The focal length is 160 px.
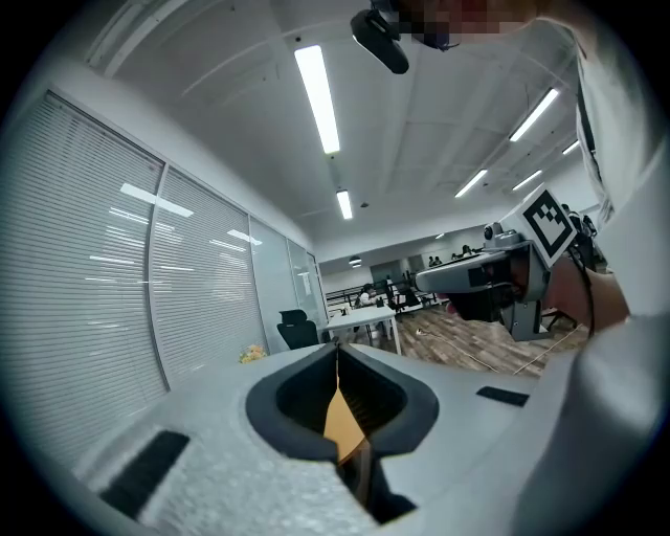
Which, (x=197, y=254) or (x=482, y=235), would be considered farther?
(x=482, y=235)

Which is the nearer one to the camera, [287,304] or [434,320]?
[287,304]

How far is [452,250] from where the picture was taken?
472.7 cm

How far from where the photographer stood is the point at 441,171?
3277 mm

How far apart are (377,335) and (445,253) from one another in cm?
378.1

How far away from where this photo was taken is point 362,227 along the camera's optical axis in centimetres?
444.8

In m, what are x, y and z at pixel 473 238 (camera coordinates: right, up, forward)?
(4.978, 1.052, 4.604)

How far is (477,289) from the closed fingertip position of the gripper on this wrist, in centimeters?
14.6

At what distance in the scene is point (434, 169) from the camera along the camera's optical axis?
10.505 ft

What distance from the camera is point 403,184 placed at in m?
3.752

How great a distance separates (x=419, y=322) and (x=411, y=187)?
3582 mm

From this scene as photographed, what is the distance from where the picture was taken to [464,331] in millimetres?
2103

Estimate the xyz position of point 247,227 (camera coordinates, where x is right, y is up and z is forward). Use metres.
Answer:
(-1.035, 0.464, 1.686)

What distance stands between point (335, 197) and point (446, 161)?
2906 mm

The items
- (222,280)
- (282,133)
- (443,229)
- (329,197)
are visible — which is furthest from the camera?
(443,229)

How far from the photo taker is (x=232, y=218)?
1454mm

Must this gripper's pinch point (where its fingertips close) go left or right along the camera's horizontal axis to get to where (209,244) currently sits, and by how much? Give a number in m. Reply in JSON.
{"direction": "left", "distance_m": 1.057}

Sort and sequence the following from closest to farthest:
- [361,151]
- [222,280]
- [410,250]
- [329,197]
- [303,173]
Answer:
1. [222,280]
2. [361,151]
3. [303,173]
4. [329,197]
5. [410,250]

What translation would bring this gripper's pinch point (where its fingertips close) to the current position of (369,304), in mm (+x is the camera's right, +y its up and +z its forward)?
(660, -693, 2992)

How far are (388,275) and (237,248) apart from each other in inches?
176.31

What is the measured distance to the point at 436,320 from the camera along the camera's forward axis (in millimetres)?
2986

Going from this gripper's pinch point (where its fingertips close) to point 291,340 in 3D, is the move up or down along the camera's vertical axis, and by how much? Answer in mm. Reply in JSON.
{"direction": "down", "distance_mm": 817}

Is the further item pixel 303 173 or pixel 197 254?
pixel 303 173

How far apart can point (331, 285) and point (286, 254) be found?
8.980 feet

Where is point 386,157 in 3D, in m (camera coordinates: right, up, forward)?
(1.035, 2.234, 2.756)

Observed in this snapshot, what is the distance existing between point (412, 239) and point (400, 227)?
0.496 m

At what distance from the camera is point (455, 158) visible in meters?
2.792
